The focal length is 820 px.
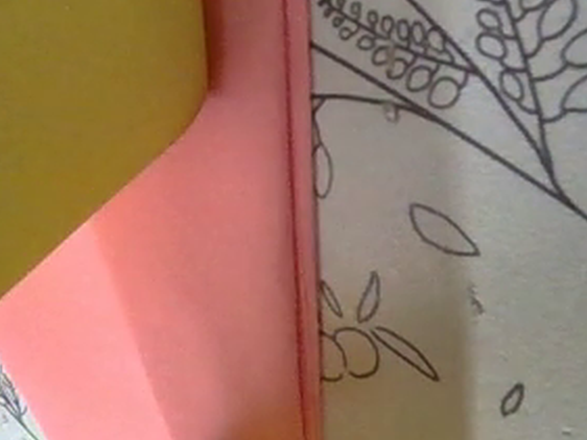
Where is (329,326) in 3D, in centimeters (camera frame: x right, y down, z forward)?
(0.3, 1.0, 7.8)

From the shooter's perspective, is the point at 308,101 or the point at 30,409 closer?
the point at 308,101

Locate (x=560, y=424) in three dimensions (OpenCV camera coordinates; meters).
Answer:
(0.020, 0.016, 0.066)

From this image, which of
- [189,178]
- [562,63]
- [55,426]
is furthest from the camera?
[55,426]

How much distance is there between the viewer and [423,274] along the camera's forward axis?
0.07 meters

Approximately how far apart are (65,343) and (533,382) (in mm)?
62

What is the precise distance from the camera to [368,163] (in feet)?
0.23

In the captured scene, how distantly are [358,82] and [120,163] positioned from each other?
0.070 feet

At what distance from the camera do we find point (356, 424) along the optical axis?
0.260 feet

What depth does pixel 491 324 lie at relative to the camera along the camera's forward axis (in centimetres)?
6.8

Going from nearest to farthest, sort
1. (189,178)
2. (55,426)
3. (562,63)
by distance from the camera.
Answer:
(562,63) → (189,178) → (55,426)

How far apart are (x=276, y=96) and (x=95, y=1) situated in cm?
1.9

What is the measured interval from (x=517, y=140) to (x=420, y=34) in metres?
0.01

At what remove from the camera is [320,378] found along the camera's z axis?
81mm

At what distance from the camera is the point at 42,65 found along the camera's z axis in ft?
0.20

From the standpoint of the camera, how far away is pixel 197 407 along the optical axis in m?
0.09

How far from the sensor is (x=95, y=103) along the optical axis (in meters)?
0.07

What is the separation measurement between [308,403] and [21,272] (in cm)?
3.3

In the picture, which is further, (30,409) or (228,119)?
(30,409)

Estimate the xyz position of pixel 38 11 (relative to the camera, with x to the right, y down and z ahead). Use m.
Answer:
(-0.019, -0.015, 0.058)

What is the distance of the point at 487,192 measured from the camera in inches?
2.55

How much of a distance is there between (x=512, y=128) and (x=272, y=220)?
2.5 cm

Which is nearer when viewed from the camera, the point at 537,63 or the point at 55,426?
the point at 537,63
